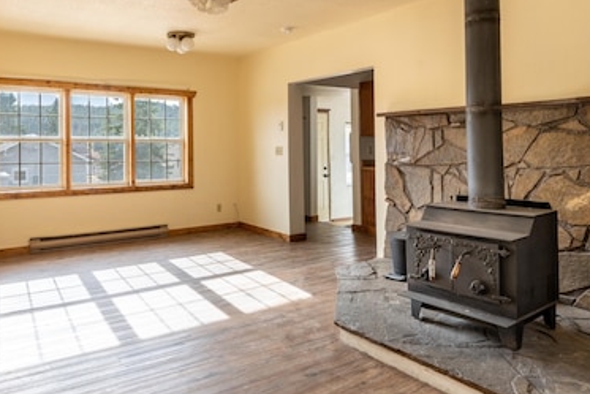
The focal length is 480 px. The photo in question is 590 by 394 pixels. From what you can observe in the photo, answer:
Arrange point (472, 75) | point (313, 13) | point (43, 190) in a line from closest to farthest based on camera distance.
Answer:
point (472, 75) → point (313, 13) → point (43, 190)

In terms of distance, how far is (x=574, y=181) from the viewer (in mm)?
3459

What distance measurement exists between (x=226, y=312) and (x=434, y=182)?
2090 mm

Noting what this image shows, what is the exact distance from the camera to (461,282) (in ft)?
9.59

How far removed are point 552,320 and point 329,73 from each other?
11.1 feet

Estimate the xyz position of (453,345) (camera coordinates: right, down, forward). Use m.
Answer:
(0.88, 0.82, 2.90)

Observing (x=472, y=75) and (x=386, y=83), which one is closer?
(x=472, y=75)

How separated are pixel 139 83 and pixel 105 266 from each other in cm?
252

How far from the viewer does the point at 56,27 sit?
4.94 metres

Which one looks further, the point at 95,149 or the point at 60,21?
the point at 95,149

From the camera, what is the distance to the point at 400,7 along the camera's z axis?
4515 millimetres

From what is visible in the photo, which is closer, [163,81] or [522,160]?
[522,160]

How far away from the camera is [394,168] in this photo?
4.68 m

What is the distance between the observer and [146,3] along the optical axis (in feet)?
13.6

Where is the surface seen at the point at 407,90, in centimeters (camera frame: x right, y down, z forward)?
(105, -101, 457)

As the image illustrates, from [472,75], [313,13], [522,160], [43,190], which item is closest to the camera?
[472,75]

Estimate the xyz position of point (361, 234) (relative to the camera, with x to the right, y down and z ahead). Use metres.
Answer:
(0.89, 0.50, 6.82)

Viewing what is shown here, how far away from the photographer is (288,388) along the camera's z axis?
8.70ft

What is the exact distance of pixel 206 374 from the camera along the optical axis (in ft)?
9.14

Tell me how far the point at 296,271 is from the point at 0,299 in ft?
8.63

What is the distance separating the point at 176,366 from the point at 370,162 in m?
4.60

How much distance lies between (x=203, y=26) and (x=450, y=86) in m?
2.61

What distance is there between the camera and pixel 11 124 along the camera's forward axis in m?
5.39
